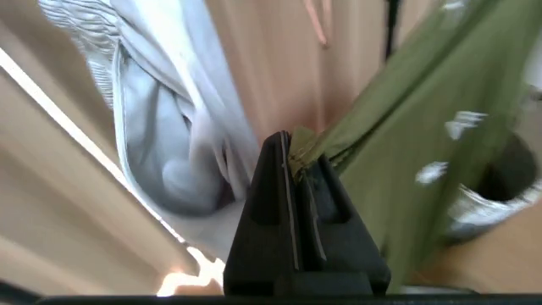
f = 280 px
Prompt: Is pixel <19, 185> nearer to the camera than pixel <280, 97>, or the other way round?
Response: Pixel <19, 185>.

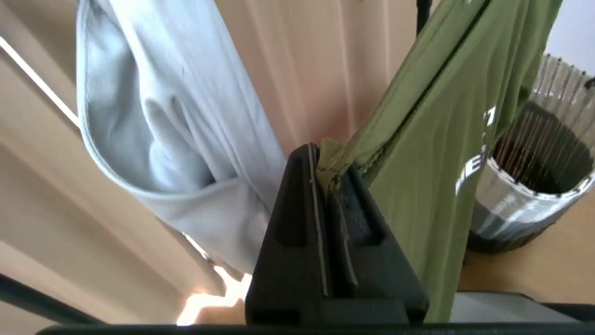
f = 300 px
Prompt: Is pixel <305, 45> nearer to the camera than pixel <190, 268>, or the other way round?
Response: Pixel <305, 45>.

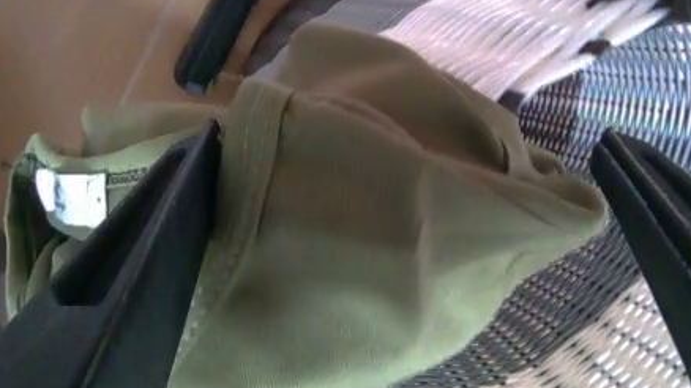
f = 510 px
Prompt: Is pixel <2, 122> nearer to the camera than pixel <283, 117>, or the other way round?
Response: Pixel <283, 117>.

